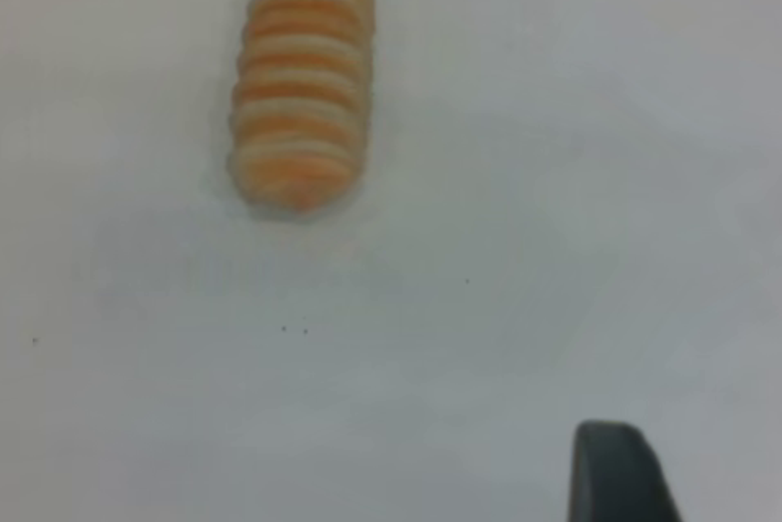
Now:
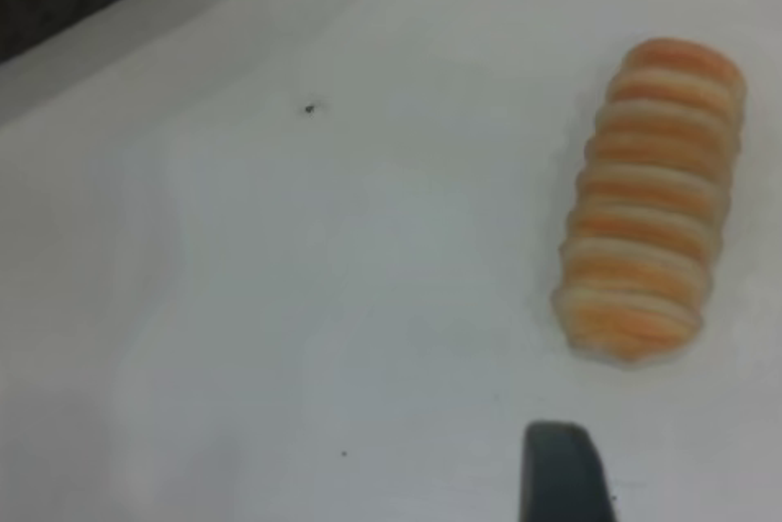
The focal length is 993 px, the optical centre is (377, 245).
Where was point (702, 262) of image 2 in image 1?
[355, 112]
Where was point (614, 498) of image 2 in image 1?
[305, 333]
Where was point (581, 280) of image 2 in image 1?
[251, 139]
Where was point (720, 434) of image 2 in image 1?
[390, 264]
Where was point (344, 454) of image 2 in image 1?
[37, 340]
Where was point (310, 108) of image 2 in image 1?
out of view
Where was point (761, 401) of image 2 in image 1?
[420, 232]
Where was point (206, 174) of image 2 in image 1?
out of view
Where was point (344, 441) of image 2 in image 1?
[36, 328]
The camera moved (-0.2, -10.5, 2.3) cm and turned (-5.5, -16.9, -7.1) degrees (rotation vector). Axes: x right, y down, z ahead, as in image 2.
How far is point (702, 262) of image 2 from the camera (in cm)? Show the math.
Match in image 1: (355, 112)
Lens distortion: small
Corrected for the turn = (355, 112) rotated by (5.5, 16.9, 7.1) degrees = (681, 23)
Shift in y = 23 - 262 = -239 px
Pixels from centre = 23 - 245 = -222 px
Depth = (focal length * move down - pixels from centre * move ahead) / shift = (993 * (-10.5) - (-222) * 2.3) / (-239) = (-10426.5 - (-510.6)) / (-239) = -9915.9 / (-239) = 41.5 cm
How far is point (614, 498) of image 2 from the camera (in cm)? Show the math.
Match in image 1: (305, 333)
Lens distortion: small
Corrected for the turn = (305, 333) rotated by (5.5, 16.9, 7.1) degrees = (596, 247)
Shift in y = 247 - 498 = -251 px
Pixels from centre = 247 - 245 = 2 px
Depth = (focal length * move down - pixels from centre * move ahead) / shift = (993 * (-10.5) - 2 * 2.3) / (-251) = (-10426.5 - 4.6) / (-251) = -10431.1 / (-251) = 41.6 cm
